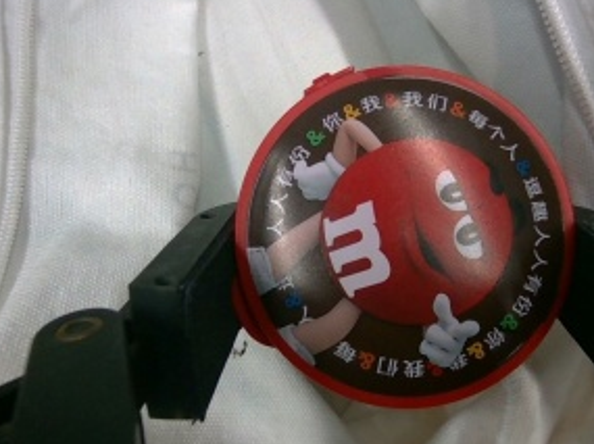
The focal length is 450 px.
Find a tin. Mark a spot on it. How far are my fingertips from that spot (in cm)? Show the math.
Where the fingertips would meet: pixel (391, 228), depth: about 11.2 cm
Tin: pixel (405, 234), depth: about 7.3 cm
Ahead = object depth - fingertip depth = 7.3 - 11.2 = -3.9 cm
Right of the fingertips: about -0.1 cm
Down from the fingertips: about -0.1 cm
Straight-line distance = sqrt(ahead^2 + right^2 + down^2) = sqrt((-3.9)^2 + (-0.1)^2 + (-0.1)^2) = 3.9 cm
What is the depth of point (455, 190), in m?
0.07
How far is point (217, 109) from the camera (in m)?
0.16
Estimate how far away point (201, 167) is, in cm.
15.1
